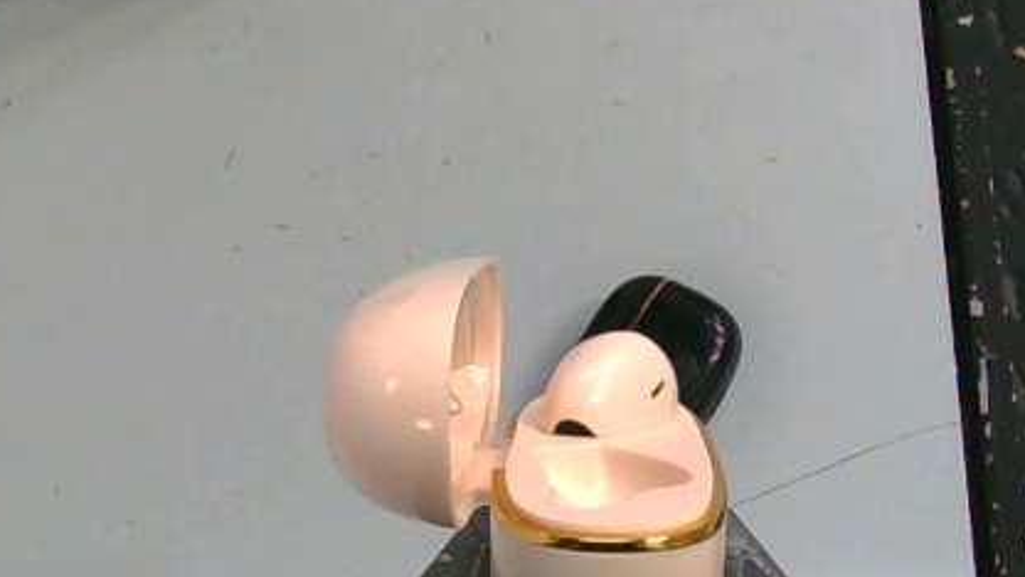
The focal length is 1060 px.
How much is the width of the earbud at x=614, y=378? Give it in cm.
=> 1.5 cm.
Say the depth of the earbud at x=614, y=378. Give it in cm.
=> 11.9 cm.
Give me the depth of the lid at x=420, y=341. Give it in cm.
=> 9.3 cm.
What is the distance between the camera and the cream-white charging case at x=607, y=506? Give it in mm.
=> 99 mm.
